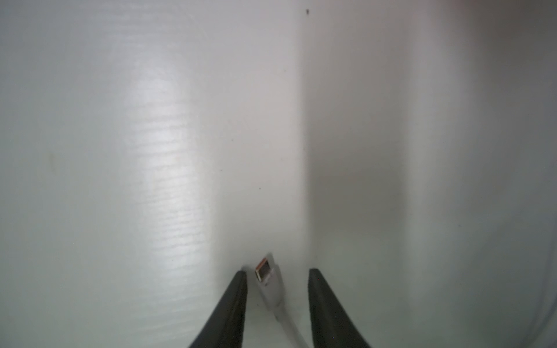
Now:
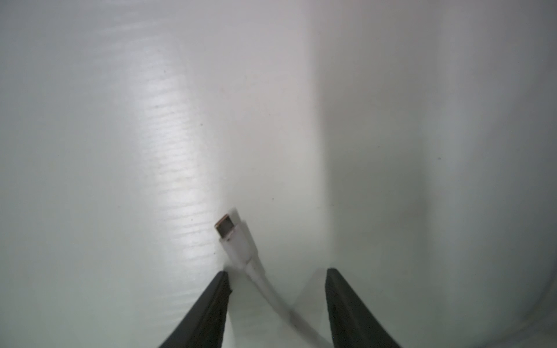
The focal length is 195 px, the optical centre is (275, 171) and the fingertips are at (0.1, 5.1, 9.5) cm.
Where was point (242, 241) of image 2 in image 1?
[276, 284]
